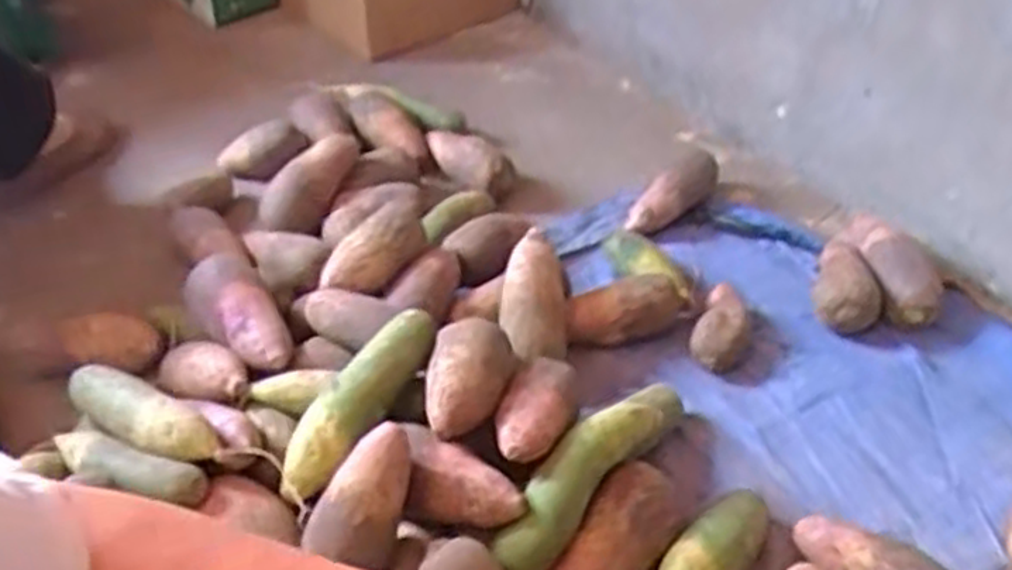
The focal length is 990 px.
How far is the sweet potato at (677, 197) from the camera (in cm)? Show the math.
Endpoints: (624, 227), (716, 161)
Actual size: about 15.5 cm
Apparent size = sqrt((716 - 624)^2 + (227 - 161)^2) = 113 px
Distance from the camera = focal length * actual size / apparent size = 990 * 15.5 / 113 = 135.8 cm
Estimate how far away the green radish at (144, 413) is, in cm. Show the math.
Endpoints: (70, 375), (220, 449)
Actual size: about 15.7 cm
Apparent size = sqrt((220 - 70)^2 + (449 - 375)^2) = 167 px
Distance from the camera = focal length * actual size / apparent size = 990 * 15.7 / 167 = 93.1 cm
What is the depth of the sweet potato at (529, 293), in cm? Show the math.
Endpoints: (531, 227), (534, 358)
Actual size: about 14.6 cm
Apparent size = sqrt((534 - 531)^2 + (358 - 227)^2) = 131 px
Distance from the camera = focal length * actual size / apparent size = 990 * 14.6 / 131 = 110.3 cm
